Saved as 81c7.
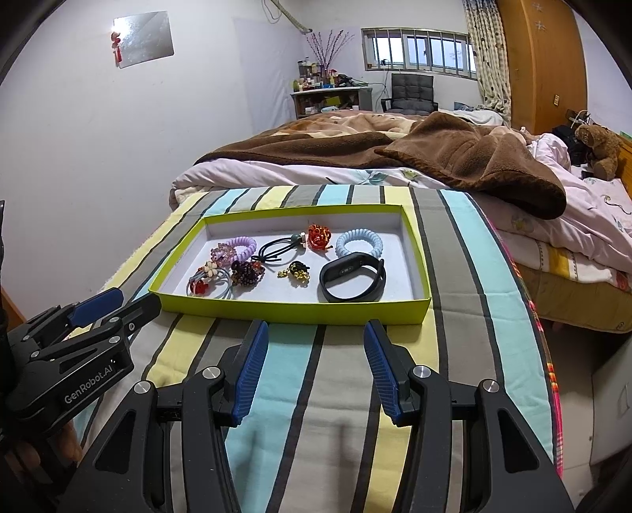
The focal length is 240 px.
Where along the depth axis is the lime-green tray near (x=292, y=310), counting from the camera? 19.5 centimetres
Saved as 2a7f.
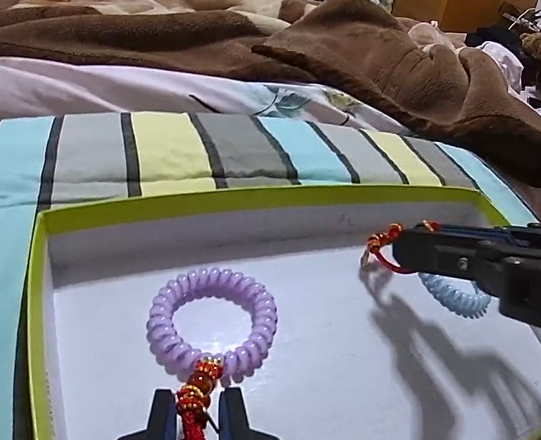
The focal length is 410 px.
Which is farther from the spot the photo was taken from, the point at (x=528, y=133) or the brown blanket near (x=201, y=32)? the brown blanket near (x=201, y=32)
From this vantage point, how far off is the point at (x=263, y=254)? 20.4 centimetres
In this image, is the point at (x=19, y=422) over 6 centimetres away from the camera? yes
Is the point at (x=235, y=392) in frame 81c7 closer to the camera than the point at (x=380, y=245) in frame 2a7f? yes
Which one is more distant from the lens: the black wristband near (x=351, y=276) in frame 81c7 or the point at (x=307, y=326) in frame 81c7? the black wristband near (x=351, y=276) in frame 81c7
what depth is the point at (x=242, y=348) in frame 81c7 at 9.3 centimetres
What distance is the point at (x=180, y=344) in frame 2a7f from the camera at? 14.5 centimetres
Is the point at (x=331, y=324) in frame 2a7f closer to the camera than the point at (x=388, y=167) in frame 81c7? yes
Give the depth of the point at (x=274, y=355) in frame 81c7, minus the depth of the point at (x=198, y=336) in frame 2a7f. 3.2 centimetres
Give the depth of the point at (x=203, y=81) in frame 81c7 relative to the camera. 114.4 centimetres
